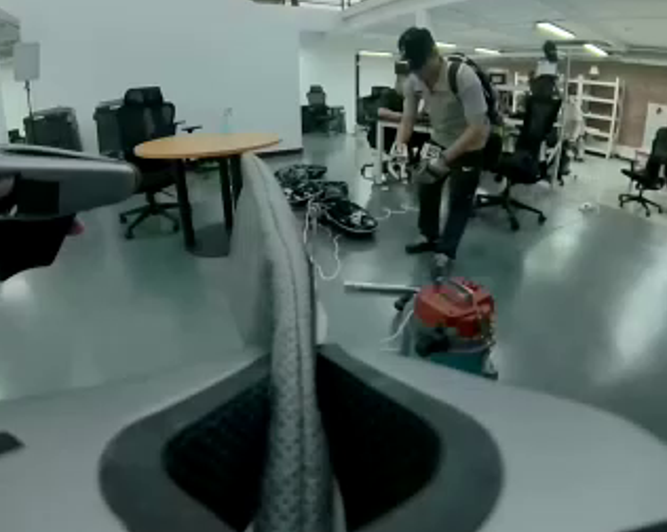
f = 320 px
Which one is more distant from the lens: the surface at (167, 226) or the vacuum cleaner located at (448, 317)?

Looks like the surface at (167, 226).

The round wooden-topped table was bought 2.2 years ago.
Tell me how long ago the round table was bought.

2.2 years ago

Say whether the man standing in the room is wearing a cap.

Yes, he is wearing a dark cap.

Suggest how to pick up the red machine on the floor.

Lift it by its top handle.

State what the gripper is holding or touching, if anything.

It seems to be touching or holding a grey, textured piece that rises through the middle of the view, though it's unclear what that is.

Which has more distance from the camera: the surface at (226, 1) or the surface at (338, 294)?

Farther: the surface at (226, 1)

